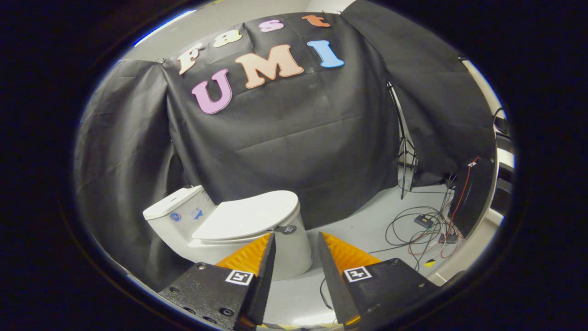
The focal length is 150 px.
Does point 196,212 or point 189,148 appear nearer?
point 196,212

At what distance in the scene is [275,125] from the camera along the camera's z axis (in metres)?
0.73

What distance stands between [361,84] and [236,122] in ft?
2.51

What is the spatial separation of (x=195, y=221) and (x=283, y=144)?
0.60 meters

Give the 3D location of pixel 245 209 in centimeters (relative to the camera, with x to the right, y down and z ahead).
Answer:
(-20.1, 18.1, 52.7)

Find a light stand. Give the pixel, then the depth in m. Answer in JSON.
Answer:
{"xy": [404, 152], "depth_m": 0.837}

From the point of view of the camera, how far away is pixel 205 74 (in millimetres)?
642

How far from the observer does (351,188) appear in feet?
2.76

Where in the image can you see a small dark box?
(423, 220)

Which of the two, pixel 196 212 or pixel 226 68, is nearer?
pixel 196 212

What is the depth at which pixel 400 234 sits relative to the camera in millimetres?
533

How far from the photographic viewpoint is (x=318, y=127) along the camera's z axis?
2.426 feet

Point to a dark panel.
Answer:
(473, 193)

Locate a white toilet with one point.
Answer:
[294,255]

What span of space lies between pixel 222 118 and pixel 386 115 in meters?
1.02

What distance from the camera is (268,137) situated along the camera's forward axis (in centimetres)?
74.3

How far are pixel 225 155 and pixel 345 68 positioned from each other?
3.039 ft

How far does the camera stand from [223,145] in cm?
74.5

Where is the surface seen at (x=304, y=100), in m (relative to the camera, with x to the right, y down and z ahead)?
(0.035, -0.413, 0.712)

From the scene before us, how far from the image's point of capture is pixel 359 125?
29.19 inches
